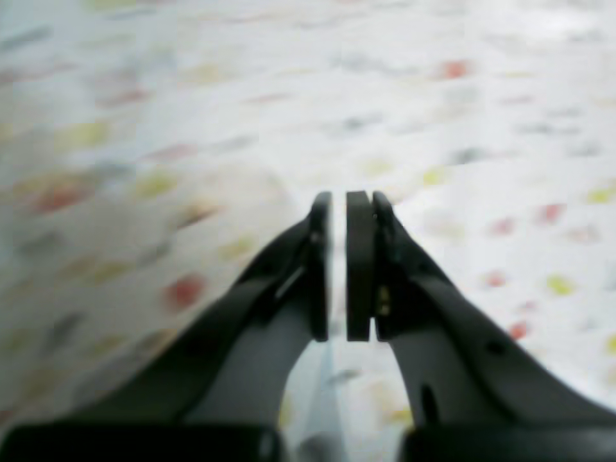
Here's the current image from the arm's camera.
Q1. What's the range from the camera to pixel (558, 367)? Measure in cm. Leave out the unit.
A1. 14.0

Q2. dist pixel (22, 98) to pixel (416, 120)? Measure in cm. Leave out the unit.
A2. 17.9

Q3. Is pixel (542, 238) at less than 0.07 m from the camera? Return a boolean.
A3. false

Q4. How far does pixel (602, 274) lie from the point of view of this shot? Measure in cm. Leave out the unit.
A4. 14.7

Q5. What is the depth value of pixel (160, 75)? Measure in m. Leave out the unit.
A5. 0.176

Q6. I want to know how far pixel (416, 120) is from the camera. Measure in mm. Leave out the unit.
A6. 166

